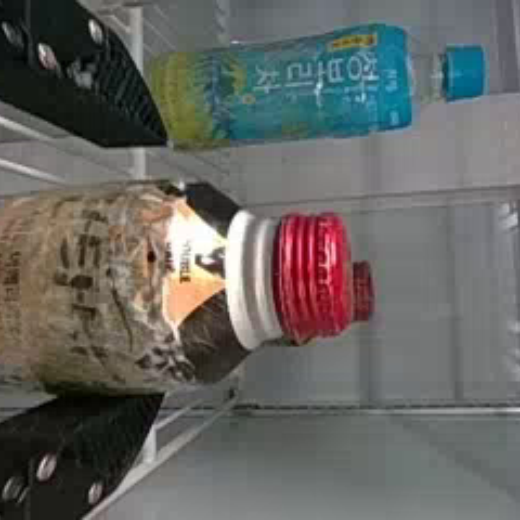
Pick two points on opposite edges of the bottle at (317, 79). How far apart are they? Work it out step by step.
Physical span: about 5.8 cm
Opposite edges: (311, 37), (325, 135)
Span in pixels = sqrt((325 - 311)^2 + (135 - 37)^2) = 99 px
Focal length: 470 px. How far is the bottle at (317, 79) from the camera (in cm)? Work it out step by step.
Distance = focal length * physical span / span in pixels = 470 * 5.8 / 99 = 27.5 cm
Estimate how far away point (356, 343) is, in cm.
44.9
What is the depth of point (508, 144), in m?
0.42
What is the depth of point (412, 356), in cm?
44.1
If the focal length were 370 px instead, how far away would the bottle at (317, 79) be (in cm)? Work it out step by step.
Distance = focal length * physical span / span in pixels = 370 * 5.8 / 99 = 21.7 cm
